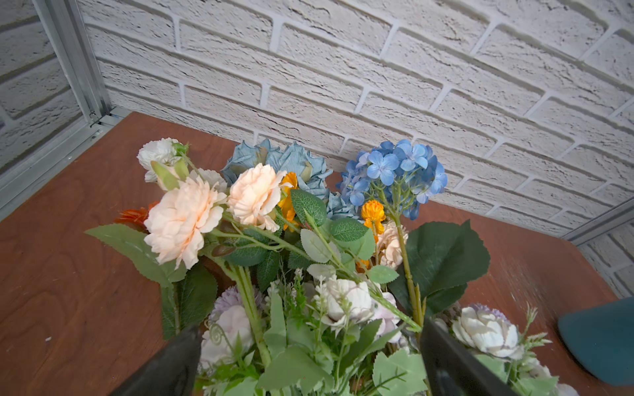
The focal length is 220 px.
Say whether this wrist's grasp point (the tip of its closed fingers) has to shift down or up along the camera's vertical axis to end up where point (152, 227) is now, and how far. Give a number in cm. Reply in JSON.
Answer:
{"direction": "up", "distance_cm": 3.6}

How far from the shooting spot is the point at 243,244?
0.736 ft

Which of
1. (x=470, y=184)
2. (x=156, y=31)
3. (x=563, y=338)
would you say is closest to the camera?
(x=156, y=31)

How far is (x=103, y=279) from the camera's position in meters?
0.244

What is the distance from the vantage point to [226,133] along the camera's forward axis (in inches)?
18.39

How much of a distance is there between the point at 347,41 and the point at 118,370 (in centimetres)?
47.7

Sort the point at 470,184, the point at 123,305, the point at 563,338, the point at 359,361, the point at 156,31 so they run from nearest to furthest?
the point at 359,361 → the point at 123,305 → the point at 156,31 → the point at 563,338 → the point at 470,184

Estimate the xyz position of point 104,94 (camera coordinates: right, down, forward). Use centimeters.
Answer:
(-38.5, -19.5, 41.4)

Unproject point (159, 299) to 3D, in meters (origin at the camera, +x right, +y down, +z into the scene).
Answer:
(-0.170, 0.096, 0.248)

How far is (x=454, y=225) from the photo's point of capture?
1.080 ft

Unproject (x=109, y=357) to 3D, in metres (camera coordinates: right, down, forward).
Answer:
(-0.190, 0.132, 0.208)

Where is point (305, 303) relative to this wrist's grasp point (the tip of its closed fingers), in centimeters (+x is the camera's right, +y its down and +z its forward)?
(-0.4, 2.8, 10.0)

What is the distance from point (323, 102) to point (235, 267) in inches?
12.81

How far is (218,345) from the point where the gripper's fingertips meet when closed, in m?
0.121

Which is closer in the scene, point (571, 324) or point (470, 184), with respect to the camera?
point (571, 324)

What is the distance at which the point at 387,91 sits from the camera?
0.403 m

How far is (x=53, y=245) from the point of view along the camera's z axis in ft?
0.819

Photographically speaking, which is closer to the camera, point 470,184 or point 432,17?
point 432,17

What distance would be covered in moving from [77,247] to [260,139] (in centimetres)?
32.3

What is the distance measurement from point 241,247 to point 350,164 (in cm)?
23.7

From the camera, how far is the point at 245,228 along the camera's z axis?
22.1 centimetres

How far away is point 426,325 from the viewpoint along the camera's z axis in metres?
0.089

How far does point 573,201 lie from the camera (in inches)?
22.01

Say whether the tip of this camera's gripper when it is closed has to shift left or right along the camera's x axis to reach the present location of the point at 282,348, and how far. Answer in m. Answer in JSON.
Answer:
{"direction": "left", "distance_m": 0.023}

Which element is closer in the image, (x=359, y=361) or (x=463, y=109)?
(x=359, y=361)

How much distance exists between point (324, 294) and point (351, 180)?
20.0 cm

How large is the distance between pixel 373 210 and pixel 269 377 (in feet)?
0.758
